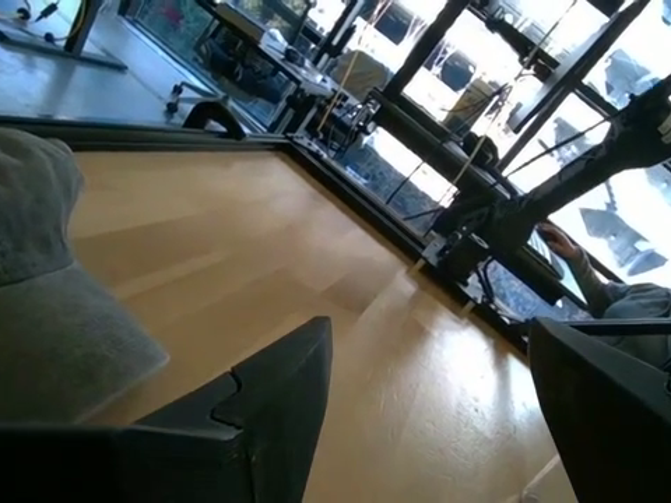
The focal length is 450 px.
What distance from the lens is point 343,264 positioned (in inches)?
23.61

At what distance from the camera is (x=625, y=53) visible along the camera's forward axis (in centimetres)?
297.4

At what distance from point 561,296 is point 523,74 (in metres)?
0.677

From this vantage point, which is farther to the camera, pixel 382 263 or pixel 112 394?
pixel 382 263

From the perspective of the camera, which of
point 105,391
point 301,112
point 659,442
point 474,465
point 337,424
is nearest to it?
point 659,442

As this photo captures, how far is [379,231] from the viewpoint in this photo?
0.803 meters

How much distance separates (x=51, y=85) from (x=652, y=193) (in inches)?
148.60

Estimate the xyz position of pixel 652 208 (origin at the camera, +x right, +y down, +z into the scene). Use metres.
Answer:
(2.226, -0.301, 2.973)

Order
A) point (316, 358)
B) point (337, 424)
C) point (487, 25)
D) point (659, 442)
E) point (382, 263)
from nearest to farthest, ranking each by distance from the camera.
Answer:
1. point (659, 442)
2. point (316, 358)
3. point (337, 424)
4. point (382, 263)
5. point (487, 25)

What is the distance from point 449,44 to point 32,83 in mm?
2247

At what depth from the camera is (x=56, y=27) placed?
306.7 centimetres

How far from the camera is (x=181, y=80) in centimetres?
369.3

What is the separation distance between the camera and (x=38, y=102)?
2346 mm

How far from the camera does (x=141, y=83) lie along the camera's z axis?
11.039 ft

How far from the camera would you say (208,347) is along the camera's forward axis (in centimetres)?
33.7

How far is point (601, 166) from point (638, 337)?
0.346 metres

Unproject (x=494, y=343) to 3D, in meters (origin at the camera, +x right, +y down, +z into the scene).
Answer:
(0.259, 0.149, 0.715)

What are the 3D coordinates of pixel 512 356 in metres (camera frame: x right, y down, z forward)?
(0.289, 0.172, 0.712)

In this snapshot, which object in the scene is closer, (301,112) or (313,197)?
(313,197)

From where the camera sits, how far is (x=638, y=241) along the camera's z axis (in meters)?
3.039

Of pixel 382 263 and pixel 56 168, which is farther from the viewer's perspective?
pixel 382 263

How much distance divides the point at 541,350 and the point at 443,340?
53.2cm

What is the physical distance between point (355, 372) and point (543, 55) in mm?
1254
